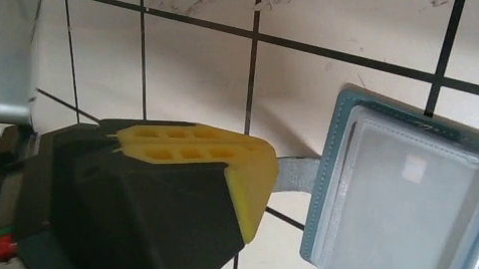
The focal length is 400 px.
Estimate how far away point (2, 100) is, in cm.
9.9
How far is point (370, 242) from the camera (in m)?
0.198
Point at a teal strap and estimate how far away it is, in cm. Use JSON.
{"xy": [294, 175], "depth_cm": 22.3}
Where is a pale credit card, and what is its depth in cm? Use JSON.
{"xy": [407, 204], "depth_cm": 17.8}
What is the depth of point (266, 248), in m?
0.255
